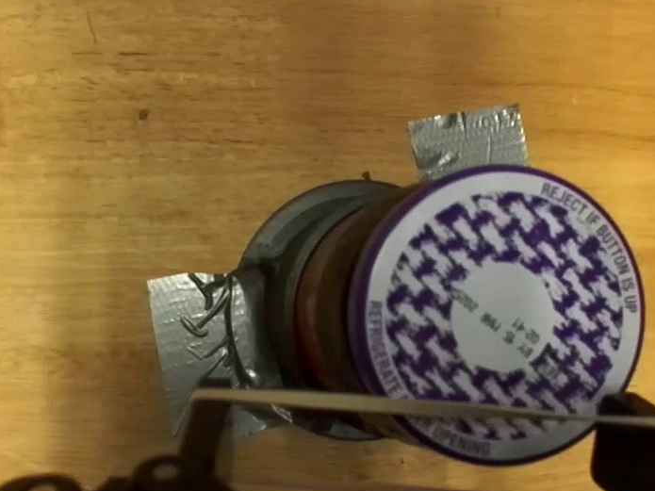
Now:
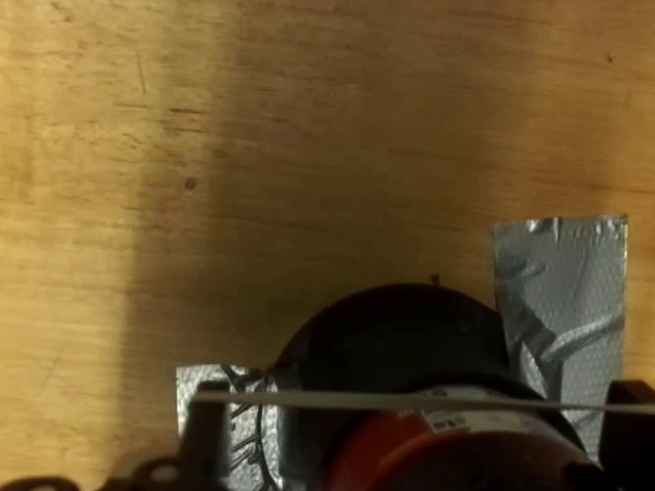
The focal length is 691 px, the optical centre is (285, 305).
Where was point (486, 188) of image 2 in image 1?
[397, 94]
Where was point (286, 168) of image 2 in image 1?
[225, 93]
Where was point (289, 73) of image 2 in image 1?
[217, 16]
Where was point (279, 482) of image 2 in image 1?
[254, 378]
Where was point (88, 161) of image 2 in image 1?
[51, 104]
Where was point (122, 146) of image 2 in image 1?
[80, 88]
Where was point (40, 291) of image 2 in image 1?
[17, 223]
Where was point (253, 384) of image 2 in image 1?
[219, 289]
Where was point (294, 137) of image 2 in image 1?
[228, 67]
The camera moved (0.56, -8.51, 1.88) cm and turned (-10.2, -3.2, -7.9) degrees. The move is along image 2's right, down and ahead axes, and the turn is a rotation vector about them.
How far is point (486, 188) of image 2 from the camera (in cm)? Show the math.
Same point in image 1: (397, 94)
Lens distortion: small
Without the rotation = (397, 94) rotated by (10.2, 3.2, 7.9) degrees = (486, -31)
Parallax in y = -31 - 188 = -219 px
Pixels from centre = -31 - 305 = -336 px
Depth = (focal length * move down - pixels from centre * move ahead) / parallax = (691 * (-8.51) - (-336) * 1.88) / (-219) = (-5880.41 - (-631.68)) / (-219) = -5248.73 / (-219) = 24.0 cm
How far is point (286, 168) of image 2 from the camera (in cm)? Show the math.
Same point in image 1: (225, 93)
Lens distortion: small
Without the rotation = (225, 93) rotated by (10.2, 3.2, 7.9) degrees = (301, -54)
Parallax in y = -54 - 168 = -222 px
Pixels from centre = -54 - 305 = -359 px
Depth = (focal length * move down - pixels from centre * move ahead) / parallax = (691 * (-8.51) - (-359) * 1.88) / (-222) = (-5880.41 - (-674.92)) / (-222) = -5205.49 / (-222) = 23.4 cm
